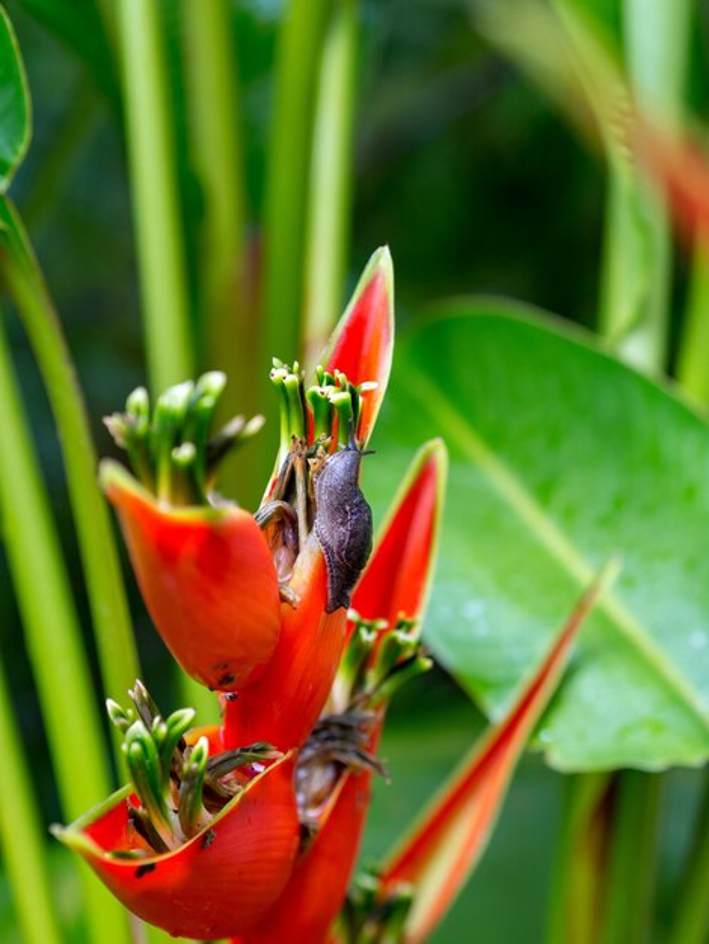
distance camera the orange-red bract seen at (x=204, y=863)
418mm.
